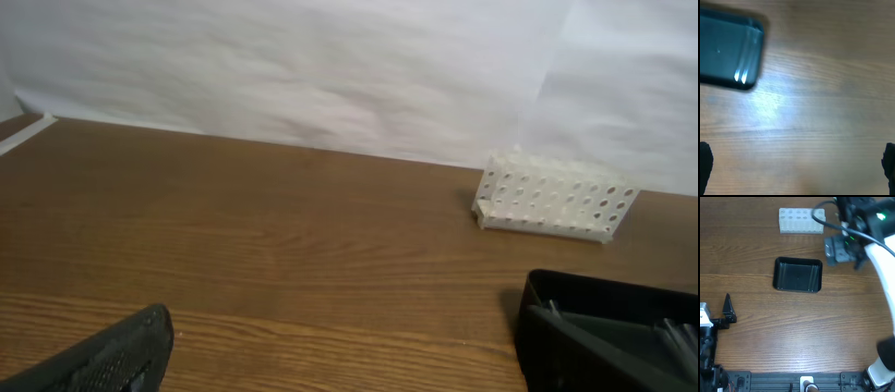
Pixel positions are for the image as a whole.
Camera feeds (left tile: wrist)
Give me the side offset to the tray @ <611, 326>, measured from the fingertips. Reply in plain English.
The off-center distance of the tray @ <611, 326> from the gripper centerline is 251 millimeters right.
Along the gripper's pointing direction, how far is the fingertip plane from the tray @ <611, 326>? Reply in plain English.
The approach-axis offset between the TCP and the tray @ <611, 326> is 195 millimeters.
